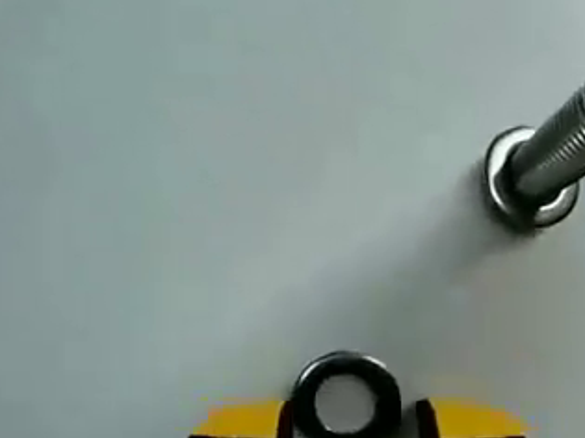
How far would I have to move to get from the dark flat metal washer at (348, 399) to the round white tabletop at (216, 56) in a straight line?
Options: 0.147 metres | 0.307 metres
0.147 metres
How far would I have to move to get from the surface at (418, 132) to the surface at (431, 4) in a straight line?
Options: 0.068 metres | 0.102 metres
0.068 metres
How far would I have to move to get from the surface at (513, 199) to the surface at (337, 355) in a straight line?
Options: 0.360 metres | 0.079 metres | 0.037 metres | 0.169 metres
0.079 metres
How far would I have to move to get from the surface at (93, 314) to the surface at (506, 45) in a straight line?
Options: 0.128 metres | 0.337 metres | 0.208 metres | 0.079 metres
0.208 metres
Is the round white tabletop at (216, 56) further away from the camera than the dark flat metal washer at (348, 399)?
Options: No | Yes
Yes
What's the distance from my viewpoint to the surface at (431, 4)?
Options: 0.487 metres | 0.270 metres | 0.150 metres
0.150 metres
